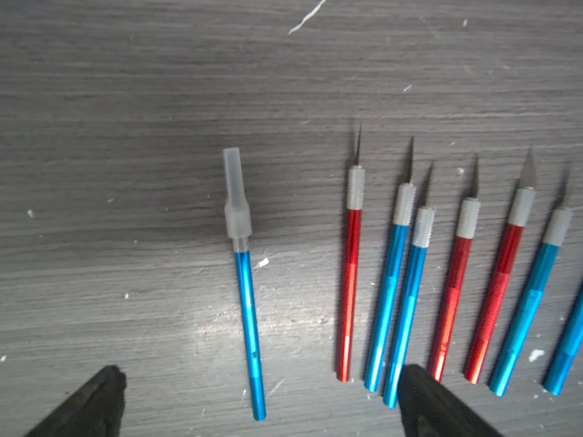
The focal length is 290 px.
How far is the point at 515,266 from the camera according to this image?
19.1 cm

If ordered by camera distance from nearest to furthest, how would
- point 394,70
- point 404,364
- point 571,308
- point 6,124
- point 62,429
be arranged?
1. point 62,429
2. point 6,124
3. point 394,70
4. point 404,364
5. point 571,308

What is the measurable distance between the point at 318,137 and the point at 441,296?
0.376 ft

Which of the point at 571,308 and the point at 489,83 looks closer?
the point at 489,83

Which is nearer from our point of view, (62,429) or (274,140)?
(62,429)

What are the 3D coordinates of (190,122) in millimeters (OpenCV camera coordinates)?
(-48, -43, 131)

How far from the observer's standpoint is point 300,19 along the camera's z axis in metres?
0.137

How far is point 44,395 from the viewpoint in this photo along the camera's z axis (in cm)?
13.1

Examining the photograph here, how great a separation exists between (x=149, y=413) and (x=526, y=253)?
0.236 m

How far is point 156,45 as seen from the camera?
12.2 cm

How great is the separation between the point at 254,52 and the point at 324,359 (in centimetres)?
15.7

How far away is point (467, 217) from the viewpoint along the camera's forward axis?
0.170 metres

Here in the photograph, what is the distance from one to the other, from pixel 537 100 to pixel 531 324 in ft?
0.418

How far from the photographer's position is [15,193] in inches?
4.51

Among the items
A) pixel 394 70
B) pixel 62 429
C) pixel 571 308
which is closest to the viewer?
pixel 62 429

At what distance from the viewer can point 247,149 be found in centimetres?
13.9

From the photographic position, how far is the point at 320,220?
0.506ft

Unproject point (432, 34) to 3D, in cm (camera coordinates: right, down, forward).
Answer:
(6.9, -8.6, 15.4)

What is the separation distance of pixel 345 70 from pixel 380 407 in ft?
0.600

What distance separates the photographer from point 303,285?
0.157 metres

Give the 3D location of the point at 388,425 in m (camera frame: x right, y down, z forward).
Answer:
(0.059, 0.122, 0.187)

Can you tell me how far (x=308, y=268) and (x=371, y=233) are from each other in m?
0.038

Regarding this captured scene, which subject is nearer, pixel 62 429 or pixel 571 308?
pixel 62 429
